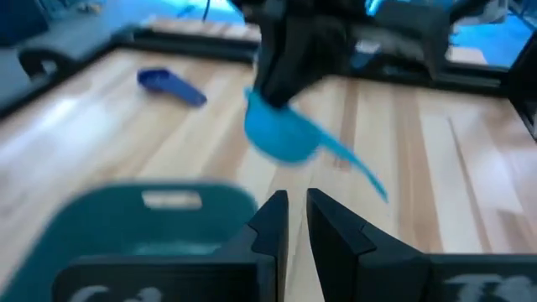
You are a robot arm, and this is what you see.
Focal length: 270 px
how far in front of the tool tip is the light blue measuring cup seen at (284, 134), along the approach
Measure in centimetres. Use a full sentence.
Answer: For the fingertips to be even with the light blue measuring cup seen at (284, 134), the arm must advance 8.3 centimetres.
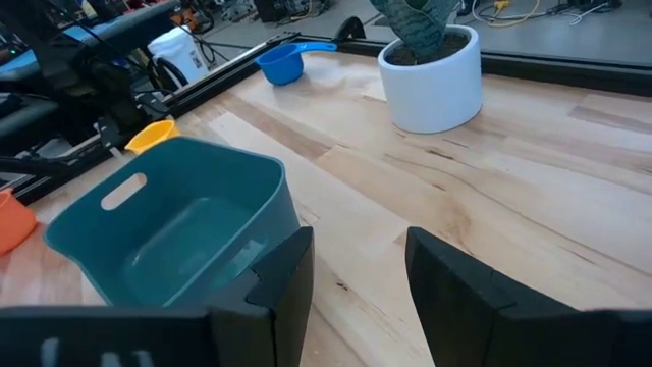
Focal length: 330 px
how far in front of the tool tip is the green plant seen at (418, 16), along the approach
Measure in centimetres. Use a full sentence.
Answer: For the fingertips to be even with the green plant seen at (418, 16), the arm must advance 23.4 centimetres.
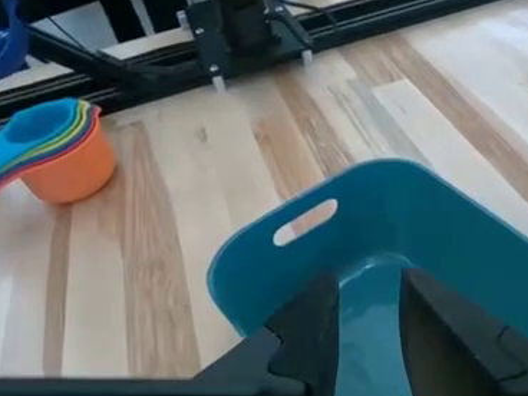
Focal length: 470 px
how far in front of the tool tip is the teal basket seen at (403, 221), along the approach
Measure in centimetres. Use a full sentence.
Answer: For the fingertips to be even with the teal basket seen at (403, 221), the arm must advance 19.2 centimetres.
